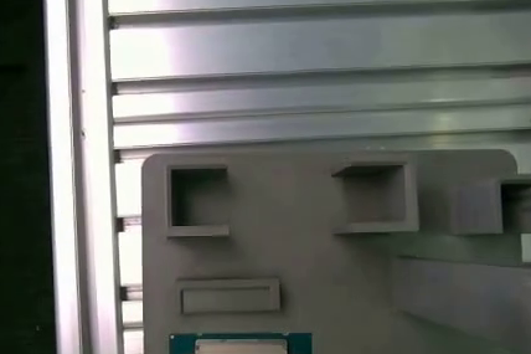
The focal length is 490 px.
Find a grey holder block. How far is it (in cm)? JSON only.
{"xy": [379, 181], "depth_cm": 27.5}
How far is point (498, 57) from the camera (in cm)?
29.1
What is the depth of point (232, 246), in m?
0.279
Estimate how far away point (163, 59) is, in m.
0.289
